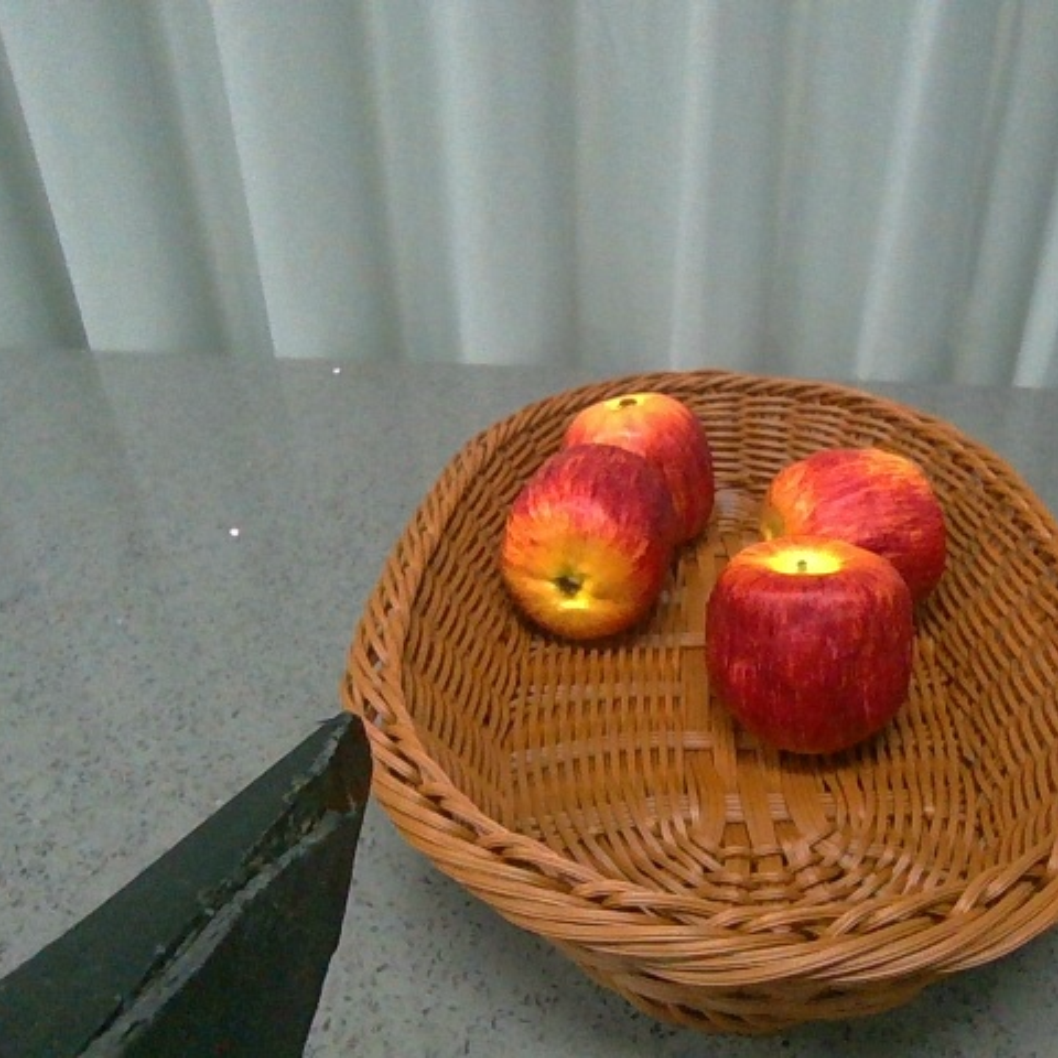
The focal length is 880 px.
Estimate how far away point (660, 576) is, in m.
0.335
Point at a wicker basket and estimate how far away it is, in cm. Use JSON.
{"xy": [741, 887], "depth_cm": 24.6}
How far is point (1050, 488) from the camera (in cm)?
50.7
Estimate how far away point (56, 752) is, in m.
0.309
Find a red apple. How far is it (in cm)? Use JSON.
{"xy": [649, 424], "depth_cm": 37.7}
